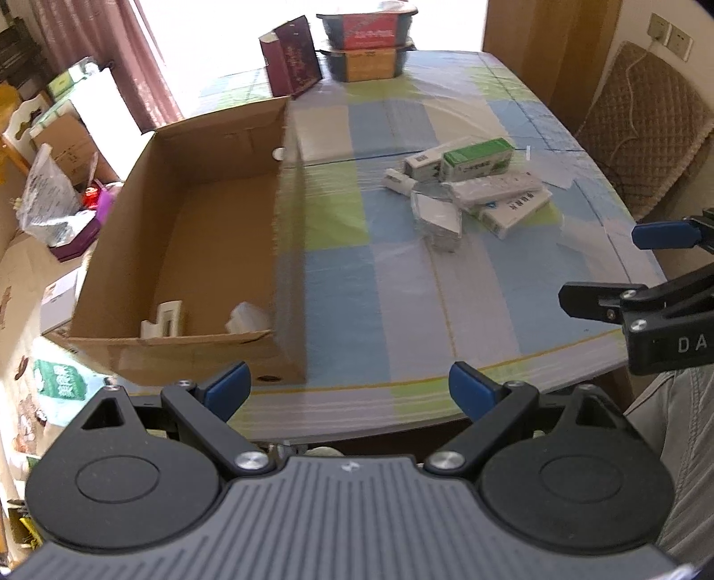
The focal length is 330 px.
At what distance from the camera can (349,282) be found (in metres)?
0.380

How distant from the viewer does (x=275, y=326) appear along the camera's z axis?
0.728ft

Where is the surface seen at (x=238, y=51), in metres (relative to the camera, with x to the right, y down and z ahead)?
(-0.637, -1.334, 1.480)

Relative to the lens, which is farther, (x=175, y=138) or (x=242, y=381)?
(x=175, y=138)

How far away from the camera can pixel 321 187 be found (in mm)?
463

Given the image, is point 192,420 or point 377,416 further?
point 377,416

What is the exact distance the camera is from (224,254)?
1.344 ft

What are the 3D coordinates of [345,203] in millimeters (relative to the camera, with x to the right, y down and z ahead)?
(-7, -111, 443)

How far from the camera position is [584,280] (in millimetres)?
356

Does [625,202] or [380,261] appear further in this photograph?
[625,202]

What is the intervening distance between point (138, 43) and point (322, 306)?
63.78 inches

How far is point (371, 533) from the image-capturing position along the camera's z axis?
1.65 inches

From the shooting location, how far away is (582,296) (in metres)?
0.133

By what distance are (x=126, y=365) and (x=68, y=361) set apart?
14.73 inches

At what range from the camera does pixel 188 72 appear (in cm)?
147.0

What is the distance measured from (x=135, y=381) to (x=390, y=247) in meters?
0.339

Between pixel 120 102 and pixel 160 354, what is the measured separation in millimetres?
1431
